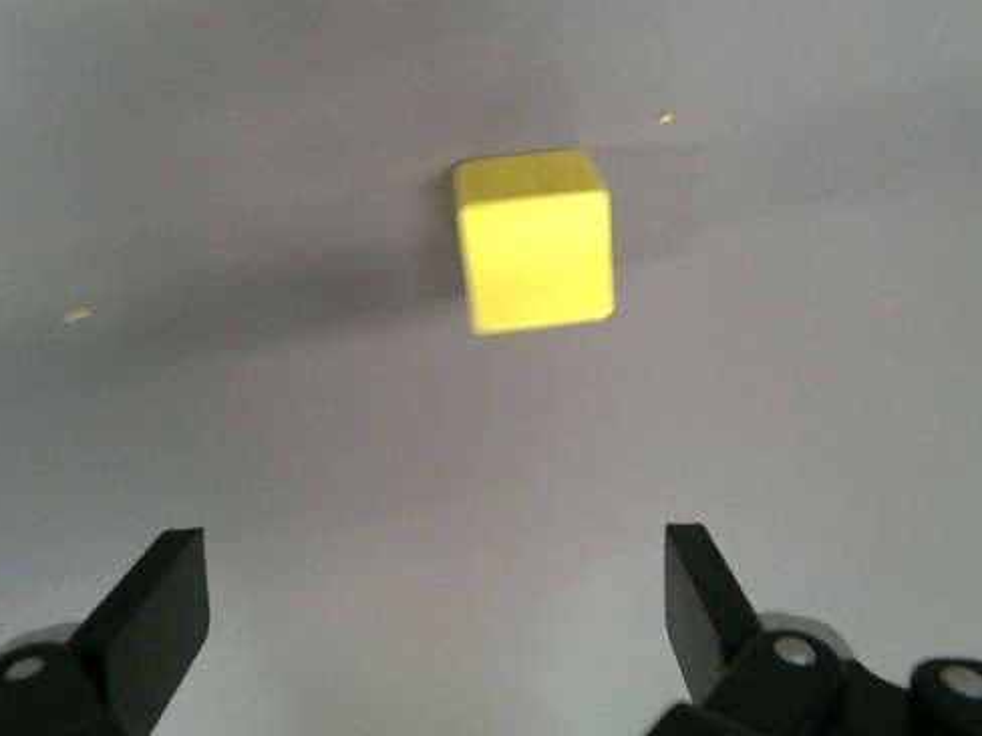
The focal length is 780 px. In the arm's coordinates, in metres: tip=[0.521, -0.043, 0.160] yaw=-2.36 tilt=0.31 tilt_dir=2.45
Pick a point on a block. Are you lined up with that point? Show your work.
Block: pixel (536, 236)
Spot straight below the gripper: (443, 241)
Gap right in the image ~ 0.032 m
Gap up in the image ~ 0.023 m
Image right, in the arm's axes = (cos(yaw), sin(yaw)) = (cos(-2.36), sin(-2.36)) = (-0.710, -0.704)
Image up, in the arm's axes = (-sin(yaw), cos(yaw)) = (0.704, -0.710)
Move = gap right * image right + gap up * image up = 0.032 * (-0.710, -0.704) + 0.023 * (0.704, -0.710) = (-0.007, -0.039) m
Target = tip + move = (0.521, -0.043) + (-0.007, -0.039) = (0.514, -0.082) m
Distance to move = sqrt((-0.007)**2 + (-0.039)**2) = 0.040 m
Lined up (within 0.02 m)? 0.040 >= 0.02, so no
